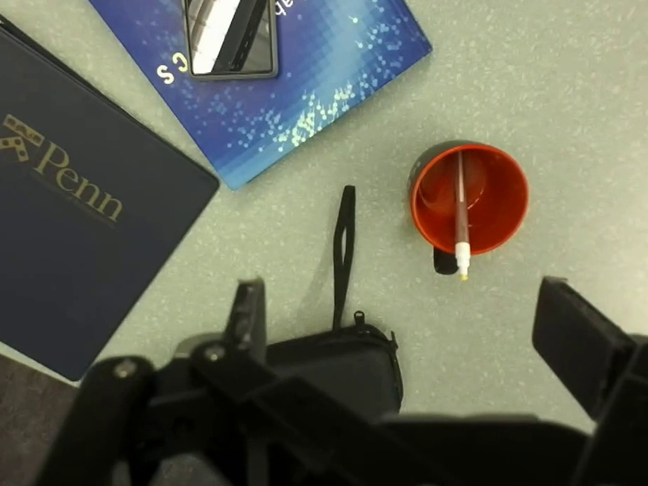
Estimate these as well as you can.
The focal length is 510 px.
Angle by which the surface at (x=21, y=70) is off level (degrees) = 7
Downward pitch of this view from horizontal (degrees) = 72
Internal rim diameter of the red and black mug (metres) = 0.083
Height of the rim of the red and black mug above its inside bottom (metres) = 0.073
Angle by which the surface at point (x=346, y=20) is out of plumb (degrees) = 89
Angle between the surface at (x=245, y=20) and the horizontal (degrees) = 3
